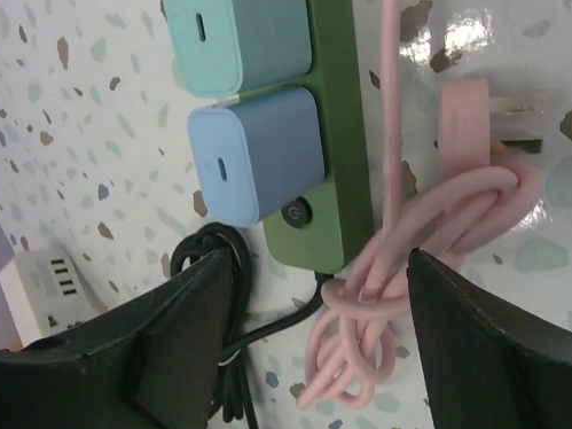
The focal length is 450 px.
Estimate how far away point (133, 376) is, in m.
0.076
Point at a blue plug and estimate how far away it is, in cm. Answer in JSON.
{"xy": [258, 155], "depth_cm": 14.7}
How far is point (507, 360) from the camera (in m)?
0.070
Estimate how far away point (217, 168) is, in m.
0.153
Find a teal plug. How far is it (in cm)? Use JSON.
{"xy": [240, 22], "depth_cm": 13.2}
